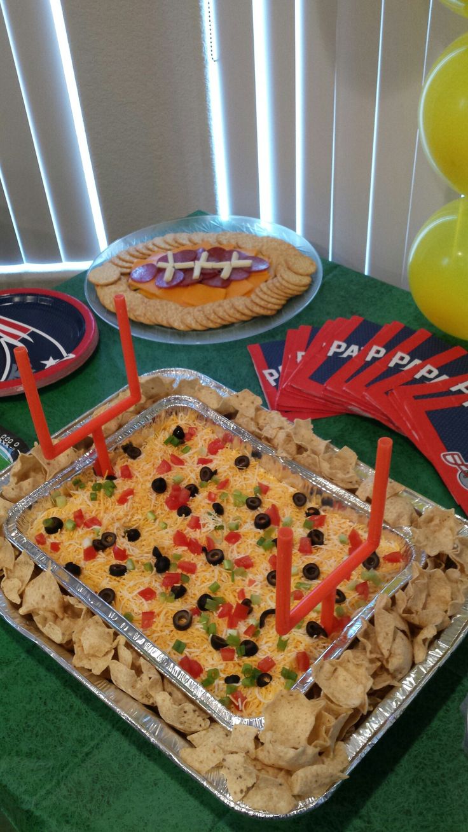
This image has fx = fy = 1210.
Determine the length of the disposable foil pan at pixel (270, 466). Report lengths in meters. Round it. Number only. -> 0.38
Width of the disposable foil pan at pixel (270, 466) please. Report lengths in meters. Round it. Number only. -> 0.26
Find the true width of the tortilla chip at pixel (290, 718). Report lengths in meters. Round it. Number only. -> 0.05
